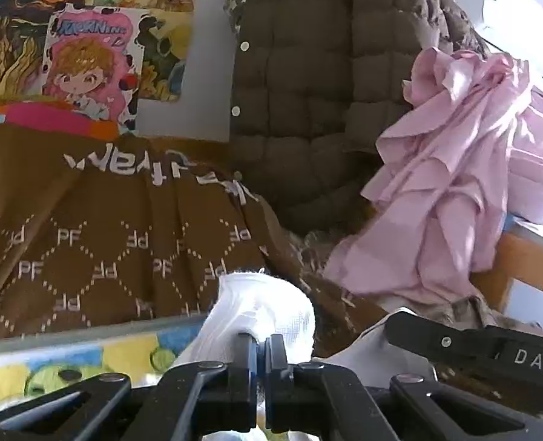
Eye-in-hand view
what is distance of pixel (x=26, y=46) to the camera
89.9cm

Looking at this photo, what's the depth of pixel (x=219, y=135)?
121.2cm

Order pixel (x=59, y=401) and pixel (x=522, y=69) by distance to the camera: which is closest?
pixel (x=59, y=401)

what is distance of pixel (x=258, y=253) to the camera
64.1cm

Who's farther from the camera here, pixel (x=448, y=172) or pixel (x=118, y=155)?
pixel (x=118, y=155)

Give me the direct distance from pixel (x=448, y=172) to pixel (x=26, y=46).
94.0cm

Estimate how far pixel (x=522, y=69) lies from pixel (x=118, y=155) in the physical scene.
69.9cm

